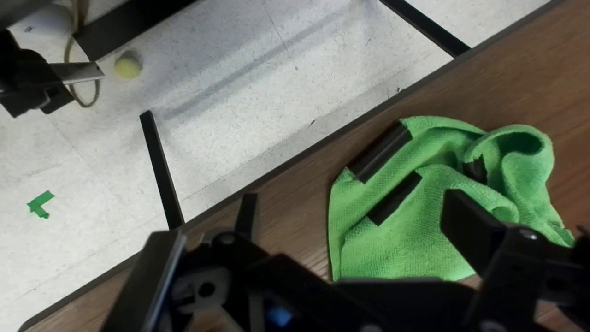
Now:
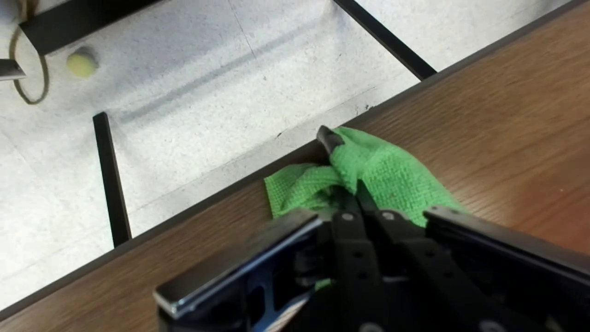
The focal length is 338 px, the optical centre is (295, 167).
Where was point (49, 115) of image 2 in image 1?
[101, 117]
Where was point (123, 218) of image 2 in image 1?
[175, 206]
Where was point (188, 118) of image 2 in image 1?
[226, 112]
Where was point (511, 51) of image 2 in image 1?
[552, 17]
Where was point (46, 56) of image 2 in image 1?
[96, 62]
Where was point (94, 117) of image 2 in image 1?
[140, 115]
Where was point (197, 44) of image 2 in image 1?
[230, 39]
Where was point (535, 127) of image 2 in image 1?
[577, 87]
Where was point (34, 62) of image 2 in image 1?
hidden
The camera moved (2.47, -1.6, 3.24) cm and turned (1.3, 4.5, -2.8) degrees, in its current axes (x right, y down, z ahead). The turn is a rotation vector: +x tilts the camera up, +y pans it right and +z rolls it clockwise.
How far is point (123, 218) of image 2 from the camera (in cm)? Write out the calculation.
Same point in image 1: (175, 206)
Lens distortion: small
Corrected for the turn = (175, 206) rotated by (-1.3, -4.5, 2.8) degrees = (142, 208)
Shift in x = 142 - 123 = 19 px
Pixels from centre = 142 - 295 = -153 px
Depth = (focal length * move right - pixels from centre * move ahead) / shift = (338 * 2.47 - (-153) * 3.24) / 19 = (834.86 - (-495.72)) / 19 = 1330.58 / 19 = 70.0 cm
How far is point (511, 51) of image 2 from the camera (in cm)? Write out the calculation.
Same point in image 1: (552, 17)
Lens distortion: small
Corrected for the turn = (552, 17) rotated by (-1.3, -4.5, 2.8) degrees = (517, 45)
Shift in x = 517 - 511 = 6 px, too small to triangulate
Depth by eye ≈ 22.1 cm
